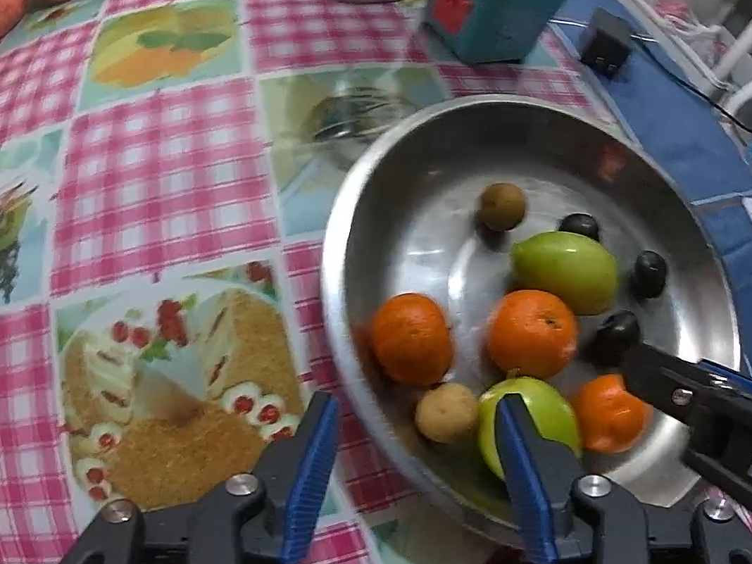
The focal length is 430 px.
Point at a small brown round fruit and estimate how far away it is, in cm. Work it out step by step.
Position in the image: (501, 201)
Opposite edges: (502, 182), (502, 231)
Size in the image = 231 - 182 = 49 px
Real size ≈ 2.4 cm
Distance from the camera = focal length × real size / size in the image = 430 × 2.4 / 49 = 21.1 cm
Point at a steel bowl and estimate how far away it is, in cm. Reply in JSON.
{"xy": [403, 229], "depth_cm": 20.6}
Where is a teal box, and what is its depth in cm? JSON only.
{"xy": [493, 1], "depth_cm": 22.8}
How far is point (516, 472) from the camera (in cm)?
8.9
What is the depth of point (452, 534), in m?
0.160
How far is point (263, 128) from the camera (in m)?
0.217
